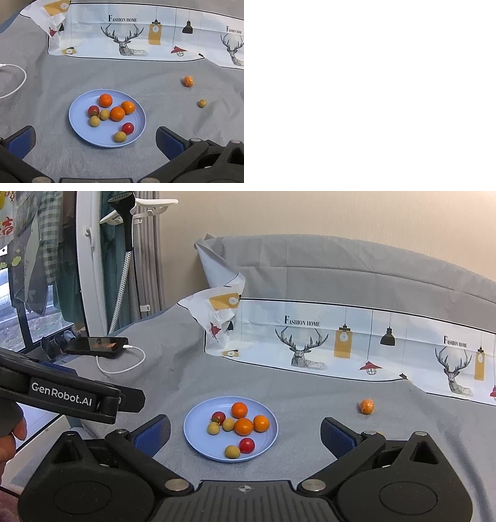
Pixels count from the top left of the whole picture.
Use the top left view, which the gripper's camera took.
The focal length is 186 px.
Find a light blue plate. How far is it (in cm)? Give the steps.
Location: (77, 131)
Opposite edges: (68, 118), (146, 118)
Apparent span = 146 - 68 = 78 px
Actual span ~ 19.7 cm
Depth = focal length * actual span / apparent span = 186 * 19.7 / 78 = 47.0 cm
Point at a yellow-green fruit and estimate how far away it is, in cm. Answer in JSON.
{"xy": [202, 102], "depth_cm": 52.5}
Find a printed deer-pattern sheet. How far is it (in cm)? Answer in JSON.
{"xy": [152, 36], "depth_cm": 81.2}
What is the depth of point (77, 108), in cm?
48.9
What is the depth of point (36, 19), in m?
0.609
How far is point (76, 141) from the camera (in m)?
0.418
